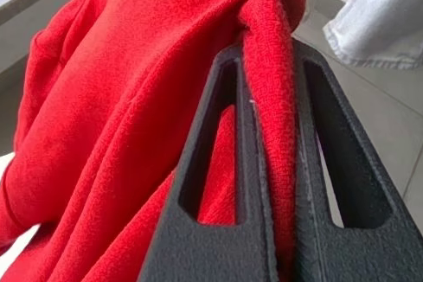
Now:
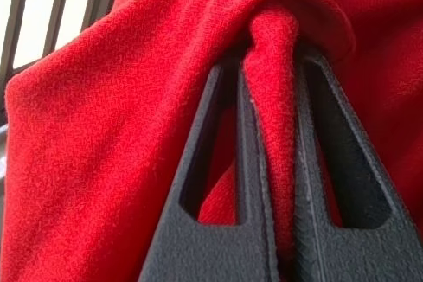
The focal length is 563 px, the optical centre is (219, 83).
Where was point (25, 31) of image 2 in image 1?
out of view
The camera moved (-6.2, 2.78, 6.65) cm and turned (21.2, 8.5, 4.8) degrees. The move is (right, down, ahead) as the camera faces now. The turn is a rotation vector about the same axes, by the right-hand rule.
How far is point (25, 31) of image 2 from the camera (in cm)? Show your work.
Same point in image 1: out of view, so can't triangulate
Depth ≈ 113.9 cm
